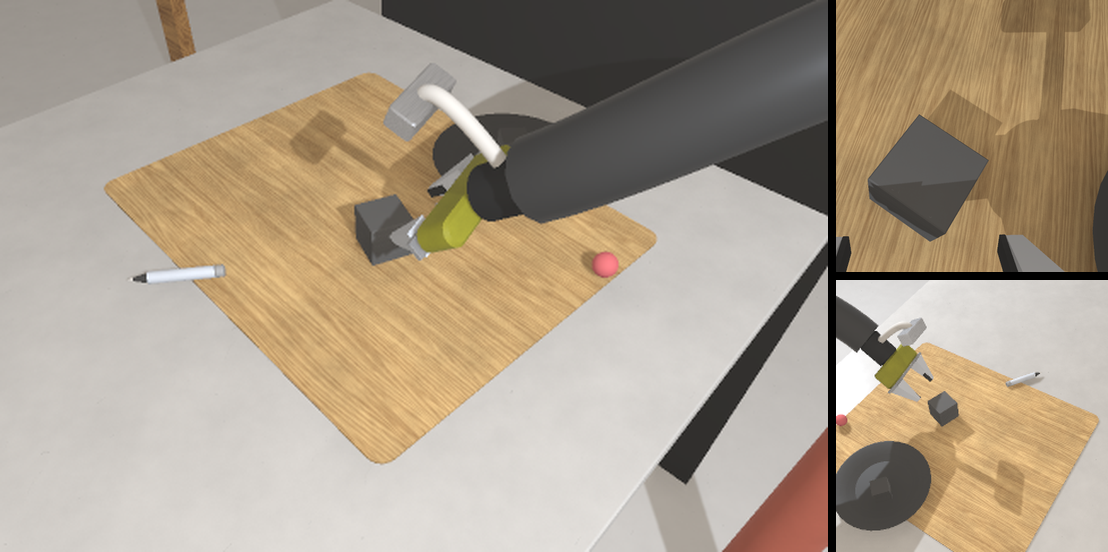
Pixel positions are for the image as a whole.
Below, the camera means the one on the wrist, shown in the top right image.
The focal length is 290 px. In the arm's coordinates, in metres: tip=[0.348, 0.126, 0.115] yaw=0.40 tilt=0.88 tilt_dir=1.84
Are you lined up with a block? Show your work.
Block: at (926, 178)
Spot straight below the gripper: (908, 251)
Error right in the picture ≈ 0.004 m
Error up in the picture ≈ 0.033 m
Picture right, in the arm's axes = (cos(yaw), sin(yaw)) = (cos(0.40), sin(0.40)) = (0.921, 0.389)
Picture up, in the arm's axes = (-sin(yaw), cos(yaw)) = (-0.389, 0.921)
Move = error right × picture right + error up × picture up = 0.004 × (0.921, 0.389) + 0.033 × (-0.389, 0.921) = (-0.009, 0.032) m
Target = tip + move = (0.348, 0.126) + (-0.009, 0.032) = (0.339, 0.158) m
Length of the move = √((-0.009)² + 0.032²) = 0.033 m
Lined up (within 0.02 m)? 0.033 ≥ 0.02, so no
